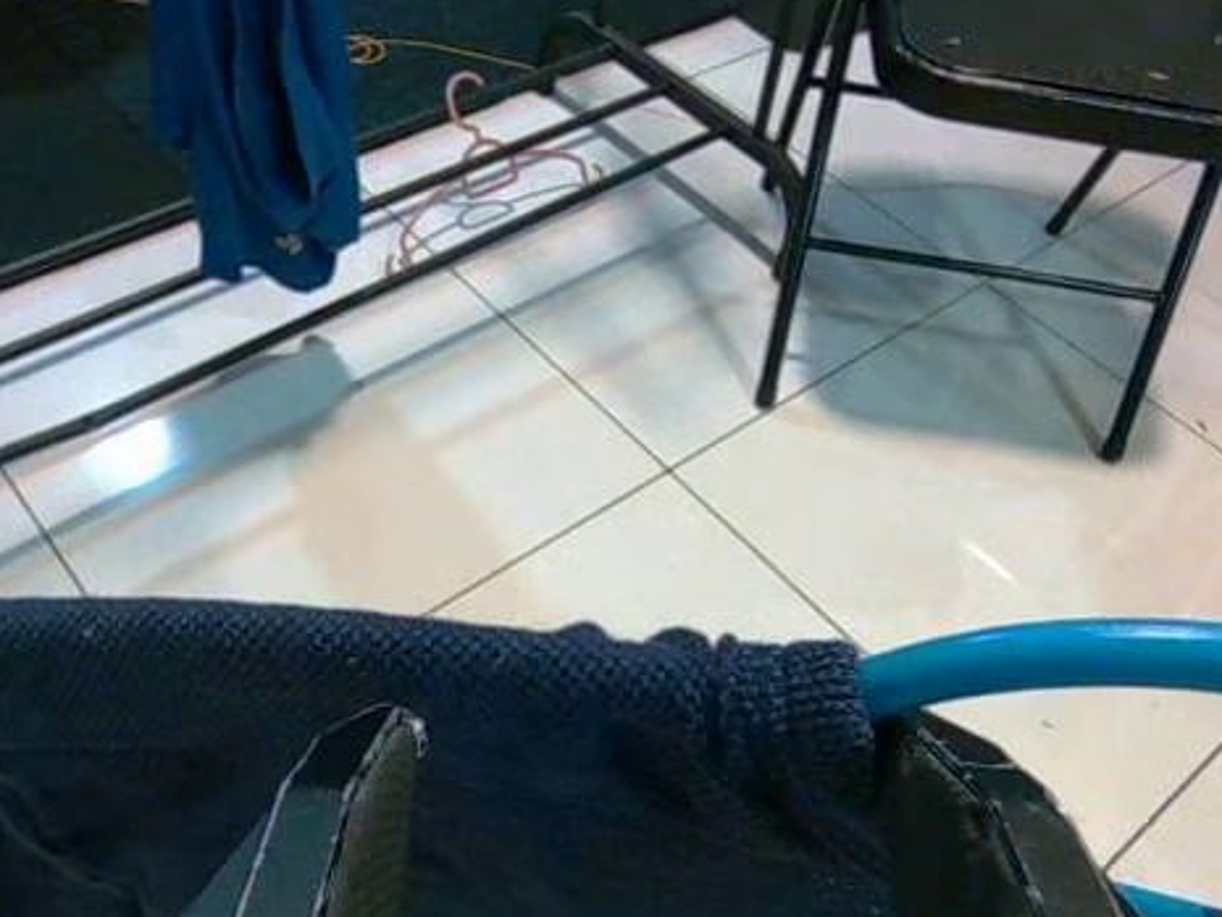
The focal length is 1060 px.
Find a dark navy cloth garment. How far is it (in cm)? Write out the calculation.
Position in the image: (253, 101)
Opposite edges: (162, 138), (354, 130)
Size in pixels = √((354 − 162)² + (138 − 130)²) = 192 px
Actual size ≈ 14.8 cm
Distance = focal length × actual size ÷ size in pixels = 1060 × 14.8 ÷ 192 = 81.7 cm
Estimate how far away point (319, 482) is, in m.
1.01
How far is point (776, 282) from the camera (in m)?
1.25
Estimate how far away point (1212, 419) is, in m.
1.24
